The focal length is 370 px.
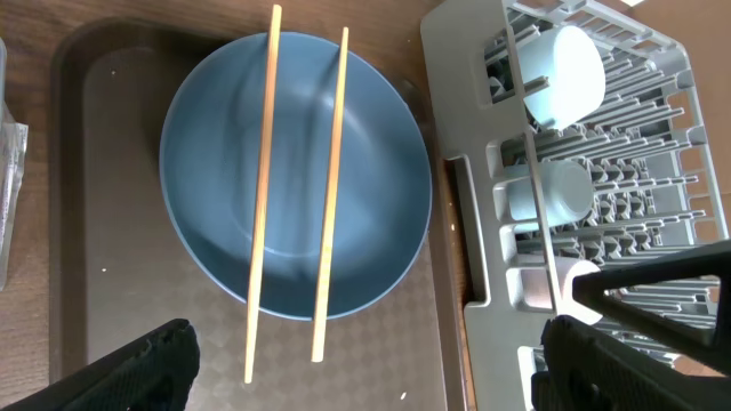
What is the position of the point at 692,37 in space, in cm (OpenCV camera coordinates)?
(58.8, -30.6, 66.7)

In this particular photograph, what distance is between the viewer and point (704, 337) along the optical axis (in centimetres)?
17.7

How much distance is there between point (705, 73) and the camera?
2.151 feet

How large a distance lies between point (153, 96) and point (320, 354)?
0.677 ft

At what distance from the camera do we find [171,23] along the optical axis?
0.881 ft

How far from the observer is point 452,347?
351mm

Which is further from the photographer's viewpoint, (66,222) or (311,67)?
(311,67)

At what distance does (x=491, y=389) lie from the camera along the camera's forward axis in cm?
35.9

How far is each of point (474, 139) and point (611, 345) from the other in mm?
303

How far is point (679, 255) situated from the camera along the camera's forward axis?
0.176 meters

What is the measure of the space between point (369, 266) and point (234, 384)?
0.127 metres

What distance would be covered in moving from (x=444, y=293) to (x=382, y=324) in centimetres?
7.2

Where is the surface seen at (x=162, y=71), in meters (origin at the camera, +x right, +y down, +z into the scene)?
(-0.145, -0.095, 0.259)

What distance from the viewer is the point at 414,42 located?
1.322ft

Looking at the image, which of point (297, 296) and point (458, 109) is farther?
point (458, 109)

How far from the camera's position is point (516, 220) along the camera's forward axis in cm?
33.4

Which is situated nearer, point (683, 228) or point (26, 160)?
point (26, 160)
